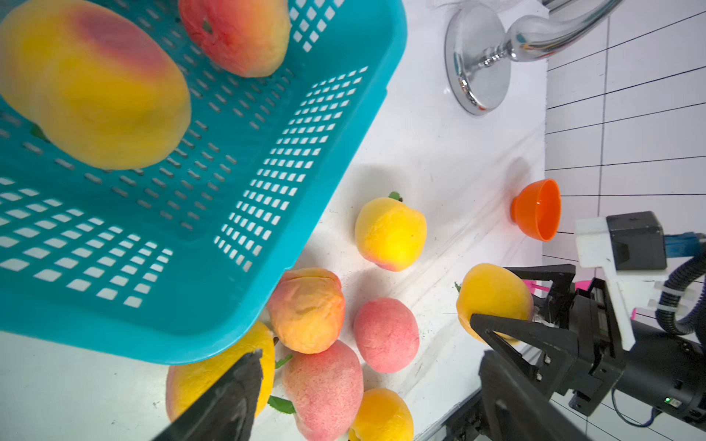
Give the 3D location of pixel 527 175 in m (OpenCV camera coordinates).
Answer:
(0.341, -0.091, 0.523)

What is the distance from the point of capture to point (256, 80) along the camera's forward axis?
0.224 m

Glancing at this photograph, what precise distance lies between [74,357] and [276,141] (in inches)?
8.14

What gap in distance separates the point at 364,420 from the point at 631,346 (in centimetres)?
24.8

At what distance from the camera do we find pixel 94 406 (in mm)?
182

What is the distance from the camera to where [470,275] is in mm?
263

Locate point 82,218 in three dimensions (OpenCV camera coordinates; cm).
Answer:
(-17.7, -0.2, 15.5)

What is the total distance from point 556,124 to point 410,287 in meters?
0.522

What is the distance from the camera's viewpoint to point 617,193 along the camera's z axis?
19.64 inches

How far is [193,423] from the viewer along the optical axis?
0.210 feet

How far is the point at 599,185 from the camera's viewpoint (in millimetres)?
520

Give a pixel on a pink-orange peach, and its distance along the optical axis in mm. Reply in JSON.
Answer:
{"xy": [236, 33], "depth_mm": 160}

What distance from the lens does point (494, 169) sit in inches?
17.75

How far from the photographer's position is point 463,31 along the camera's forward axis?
35.1 cm

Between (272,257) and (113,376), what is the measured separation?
0.552 ft

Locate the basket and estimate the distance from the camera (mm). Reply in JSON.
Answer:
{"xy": [153, 331], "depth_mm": 117}

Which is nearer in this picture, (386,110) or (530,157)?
(386,110)

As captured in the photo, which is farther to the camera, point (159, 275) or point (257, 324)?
point (257, 324)

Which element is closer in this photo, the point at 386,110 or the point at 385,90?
the point at 385,90
